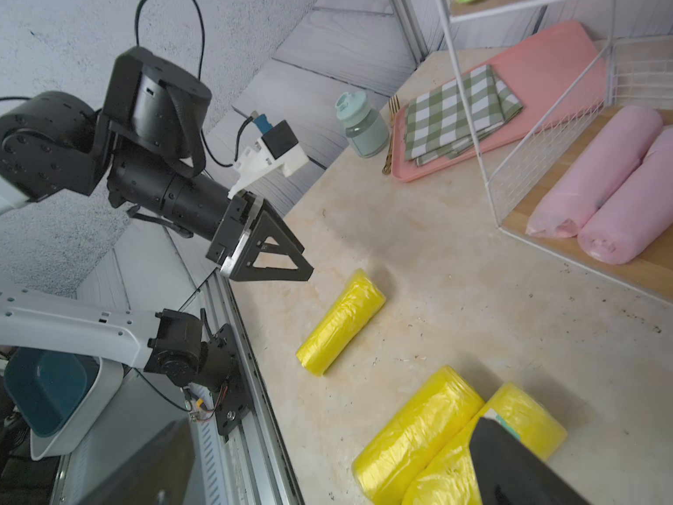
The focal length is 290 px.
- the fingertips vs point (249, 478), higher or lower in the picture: higher
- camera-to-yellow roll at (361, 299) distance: 39 cm
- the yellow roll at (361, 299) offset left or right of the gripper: right: 3 cm
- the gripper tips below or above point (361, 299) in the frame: below
